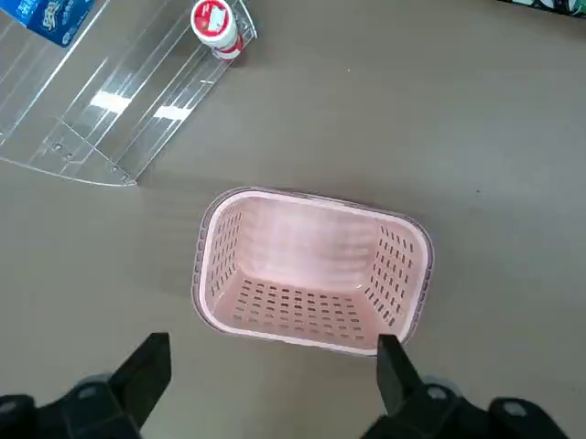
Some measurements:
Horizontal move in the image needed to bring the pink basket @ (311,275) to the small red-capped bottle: left.
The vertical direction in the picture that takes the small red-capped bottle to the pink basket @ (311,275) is down.
